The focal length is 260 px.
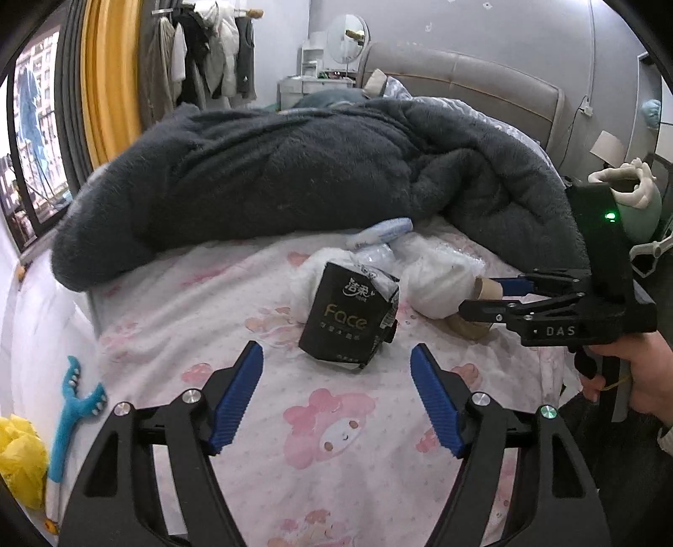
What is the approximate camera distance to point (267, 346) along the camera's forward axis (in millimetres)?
198

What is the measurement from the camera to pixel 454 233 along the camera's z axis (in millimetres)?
371

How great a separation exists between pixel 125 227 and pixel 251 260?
0.16m

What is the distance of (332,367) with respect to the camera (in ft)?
0.62

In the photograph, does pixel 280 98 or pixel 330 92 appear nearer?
pixel 330 92

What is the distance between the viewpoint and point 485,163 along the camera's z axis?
1.071 feet

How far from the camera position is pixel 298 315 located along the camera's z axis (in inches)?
8.24

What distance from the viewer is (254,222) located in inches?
12.23

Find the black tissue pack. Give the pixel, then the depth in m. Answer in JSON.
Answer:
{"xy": [349, 316], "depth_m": 0.177}

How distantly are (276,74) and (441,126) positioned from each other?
89.93 inches

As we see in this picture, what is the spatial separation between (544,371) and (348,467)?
0.21m

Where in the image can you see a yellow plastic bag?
(19, 463)

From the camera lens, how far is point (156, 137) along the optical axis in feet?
0.74

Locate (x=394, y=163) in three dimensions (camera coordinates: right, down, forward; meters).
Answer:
(0.088, -0.169, 0.346)

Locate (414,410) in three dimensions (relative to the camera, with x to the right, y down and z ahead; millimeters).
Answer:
(57, 94, 163)

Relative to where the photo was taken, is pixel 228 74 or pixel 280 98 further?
pixel 280 98

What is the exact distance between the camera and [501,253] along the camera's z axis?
323mm

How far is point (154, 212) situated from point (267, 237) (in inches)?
6.03

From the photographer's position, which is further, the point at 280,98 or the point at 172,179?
the point at 280,98
